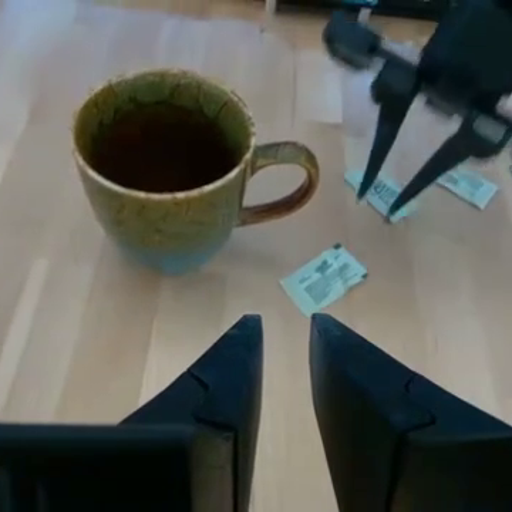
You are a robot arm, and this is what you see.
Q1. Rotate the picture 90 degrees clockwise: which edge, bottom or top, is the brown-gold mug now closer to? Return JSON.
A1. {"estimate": "top"}

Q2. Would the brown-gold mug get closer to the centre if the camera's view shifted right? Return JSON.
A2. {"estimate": "no"}

